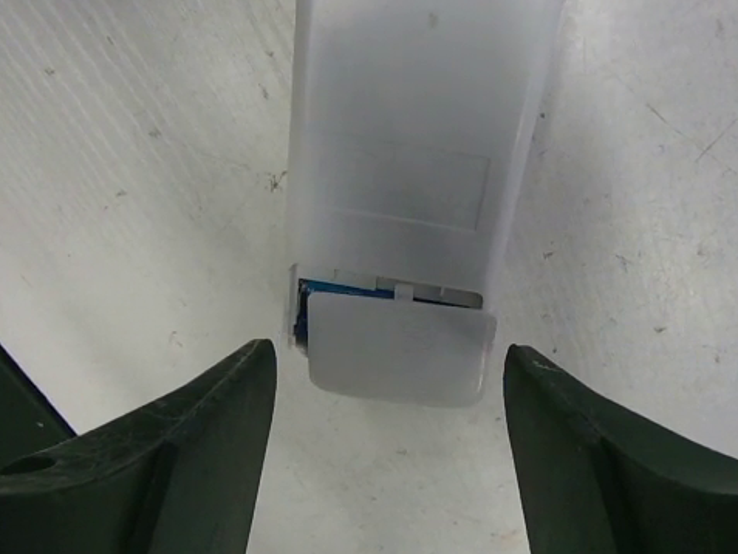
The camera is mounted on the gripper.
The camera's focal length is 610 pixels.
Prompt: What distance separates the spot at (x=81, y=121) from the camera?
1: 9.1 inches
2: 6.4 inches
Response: 2

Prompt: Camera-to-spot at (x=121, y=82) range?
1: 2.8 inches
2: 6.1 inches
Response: 2

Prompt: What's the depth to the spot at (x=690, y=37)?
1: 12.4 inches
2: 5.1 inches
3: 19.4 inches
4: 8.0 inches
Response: 2

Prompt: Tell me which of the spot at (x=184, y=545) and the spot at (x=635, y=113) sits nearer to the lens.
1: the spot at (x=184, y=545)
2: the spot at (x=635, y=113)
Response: 1

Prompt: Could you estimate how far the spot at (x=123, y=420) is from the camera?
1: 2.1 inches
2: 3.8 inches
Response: 2

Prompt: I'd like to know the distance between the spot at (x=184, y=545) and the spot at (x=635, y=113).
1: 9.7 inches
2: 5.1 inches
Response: 2

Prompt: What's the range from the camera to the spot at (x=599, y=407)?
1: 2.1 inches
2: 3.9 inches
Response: 2

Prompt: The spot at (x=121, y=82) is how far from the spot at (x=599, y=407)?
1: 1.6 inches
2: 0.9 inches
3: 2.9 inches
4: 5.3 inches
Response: 4

